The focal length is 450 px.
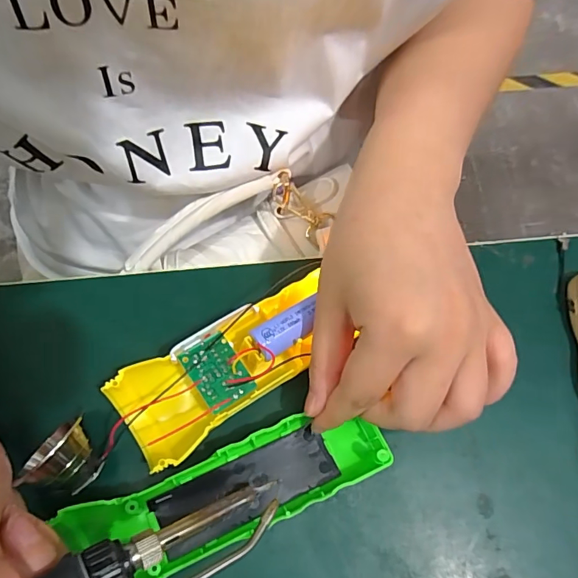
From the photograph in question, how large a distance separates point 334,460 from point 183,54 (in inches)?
8.06

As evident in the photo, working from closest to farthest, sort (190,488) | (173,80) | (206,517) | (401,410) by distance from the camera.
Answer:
(206,517), (401,410), (190,488), (173,80)

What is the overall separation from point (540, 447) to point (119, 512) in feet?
0.739

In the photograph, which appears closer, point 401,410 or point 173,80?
point 401,410

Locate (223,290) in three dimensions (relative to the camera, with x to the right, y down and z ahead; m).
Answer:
(-0.039, 0.004, 0.265)

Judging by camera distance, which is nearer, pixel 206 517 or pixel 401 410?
pixel 206 517

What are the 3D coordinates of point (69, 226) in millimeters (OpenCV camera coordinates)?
(-164, -42, 340)

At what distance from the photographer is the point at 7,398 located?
231mm

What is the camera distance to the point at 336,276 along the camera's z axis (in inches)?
8.00

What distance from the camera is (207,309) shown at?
0.852ft

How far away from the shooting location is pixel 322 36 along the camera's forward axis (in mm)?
253

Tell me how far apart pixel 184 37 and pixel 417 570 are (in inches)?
10.54

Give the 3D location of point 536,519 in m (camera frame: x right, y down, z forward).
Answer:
(0.129, 0.123, 0.229)

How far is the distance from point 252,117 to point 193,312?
11.6 centimetres

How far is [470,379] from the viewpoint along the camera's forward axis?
19.0cm

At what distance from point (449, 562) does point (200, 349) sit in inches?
6.47

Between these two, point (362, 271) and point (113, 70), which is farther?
point (113, 70)

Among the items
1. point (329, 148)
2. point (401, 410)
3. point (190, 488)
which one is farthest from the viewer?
point (329, 148)

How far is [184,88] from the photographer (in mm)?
244

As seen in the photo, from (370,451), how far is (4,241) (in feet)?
3.694

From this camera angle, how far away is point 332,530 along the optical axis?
0.703 ft

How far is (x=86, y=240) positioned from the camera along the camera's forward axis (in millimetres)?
343

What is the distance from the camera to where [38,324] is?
0.248 m
